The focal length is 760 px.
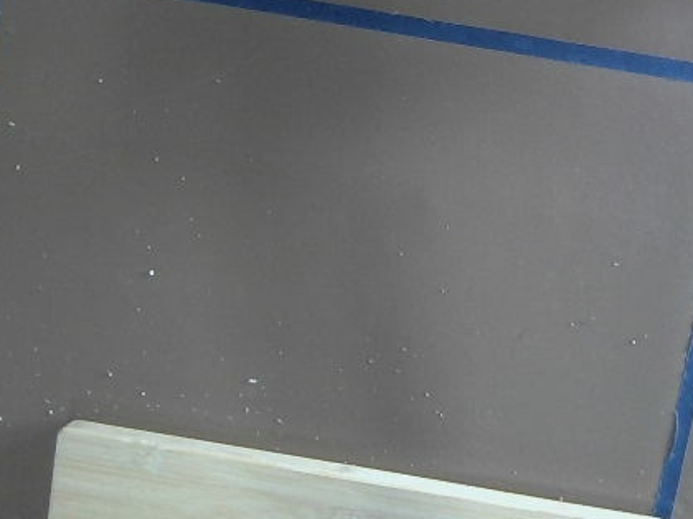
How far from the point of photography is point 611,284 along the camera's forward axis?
391 mm

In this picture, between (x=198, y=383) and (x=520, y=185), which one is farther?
(x=198, y=383)

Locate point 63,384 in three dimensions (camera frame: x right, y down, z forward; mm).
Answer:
(-154, 68, 438)

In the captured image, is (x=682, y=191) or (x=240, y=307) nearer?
(x=682, y=191)

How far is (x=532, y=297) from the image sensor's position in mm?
397

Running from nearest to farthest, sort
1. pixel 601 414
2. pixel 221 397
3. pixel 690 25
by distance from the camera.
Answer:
pixel 690 25, pixel 601 414, pixel 221 397

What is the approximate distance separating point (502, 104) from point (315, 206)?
111mm

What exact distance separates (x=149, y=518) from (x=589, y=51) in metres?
0.337

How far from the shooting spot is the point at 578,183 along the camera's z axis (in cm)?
38.5

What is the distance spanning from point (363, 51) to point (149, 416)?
229 mm

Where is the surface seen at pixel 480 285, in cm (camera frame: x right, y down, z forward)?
(7.1, 1.4, 40.0)

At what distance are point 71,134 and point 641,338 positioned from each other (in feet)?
1.050

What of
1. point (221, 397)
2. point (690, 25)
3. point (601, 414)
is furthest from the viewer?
point (221, 397)

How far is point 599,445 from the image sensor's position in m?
0.404

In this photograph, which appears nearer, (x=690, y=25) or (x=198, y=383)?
(x=690, y=25)

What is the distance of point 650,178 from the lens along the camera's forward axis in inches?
14.95

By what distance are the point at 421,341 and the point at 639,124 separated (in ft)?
0.527

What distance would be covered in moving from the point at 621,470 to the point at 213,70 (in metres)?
0.303

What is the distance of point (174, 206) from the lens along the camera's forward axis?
1.362ft

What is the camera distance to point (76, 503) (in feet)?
1.411

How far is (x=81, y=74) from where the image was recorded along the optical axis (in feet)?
1.346

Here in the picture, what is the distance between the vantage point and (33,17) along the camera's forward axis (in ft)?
1.342

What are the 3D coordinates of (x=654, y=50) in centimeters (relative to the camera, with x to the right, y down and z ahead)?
(15.6, -10.6, 37.0)
